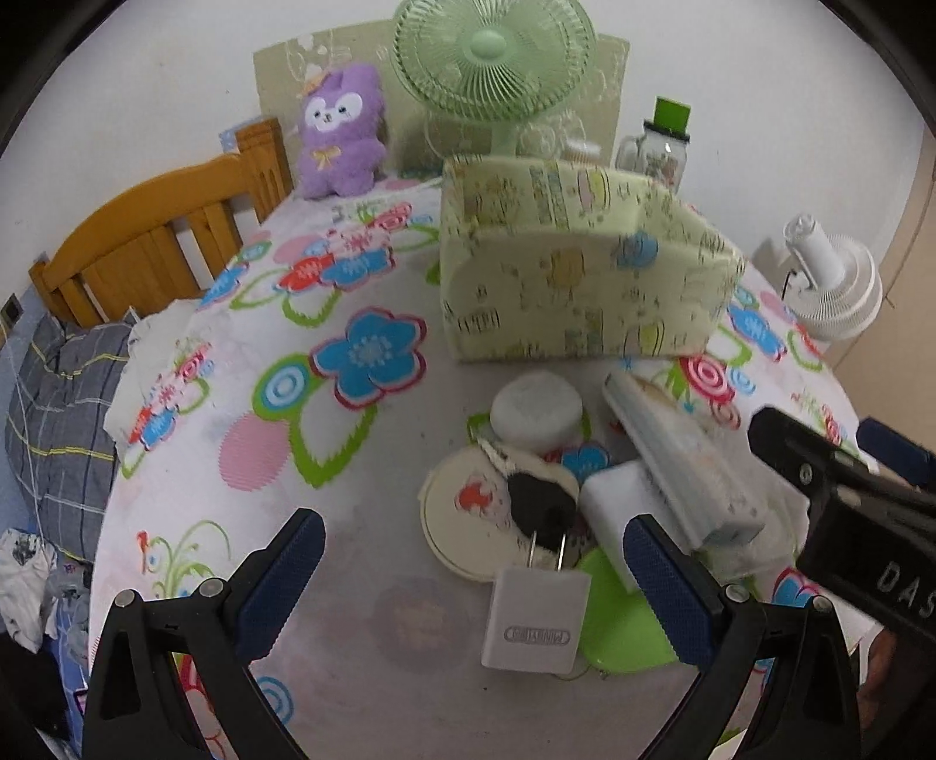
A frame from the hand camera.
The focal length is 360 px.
Could a parallel gripper set to 13 centimetres close around the round white tin at 536,407? Answer yes or no.

Yes

Which is farther away in this picture, the cream round lid at 468,515 or the white plug adapter at 536,620?

The cream round lid

Find the depth of the round white tin at 536,407. No need to be exact. Spell it out.

Twenty centimetres

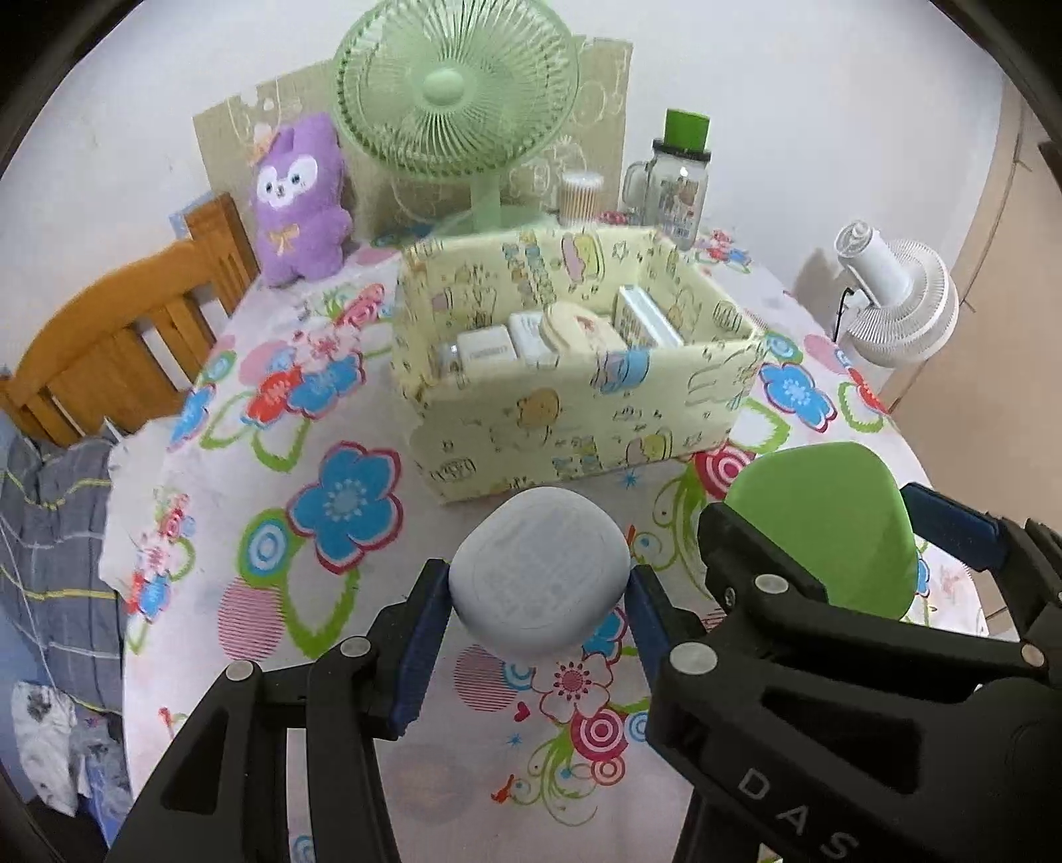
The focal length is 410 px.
Could a parallel gripper set to 2.8 centimetres close around the rounded grey case at 539,573? Answer yes or no.

No

Which is farther away in this picture, the green lid at 687,131 or the yellow patterned box at 578,425?

The green lid

Find the depth of the purple plush toy at 299,200. No need to be exact. Spell it out.

Thirty-four centimetres

